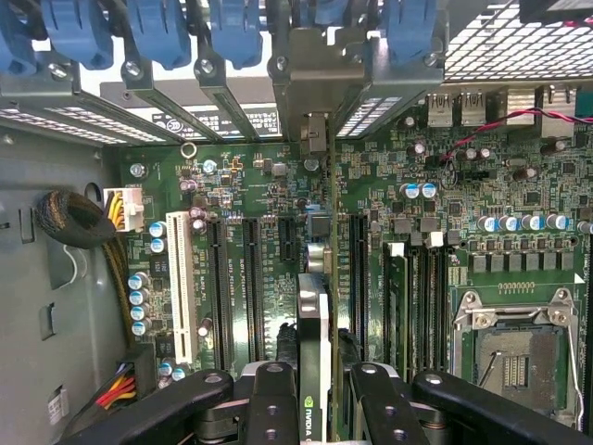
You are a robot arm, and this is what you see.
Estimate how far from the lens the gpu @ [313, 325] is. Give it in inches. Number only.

5.2

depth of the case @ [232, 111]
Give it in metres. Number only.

0.134

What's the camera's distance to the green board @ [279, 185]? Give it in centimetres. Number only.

21.1

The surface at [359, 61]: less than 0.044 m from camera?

no

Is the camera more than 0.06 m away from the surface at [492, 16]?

yes

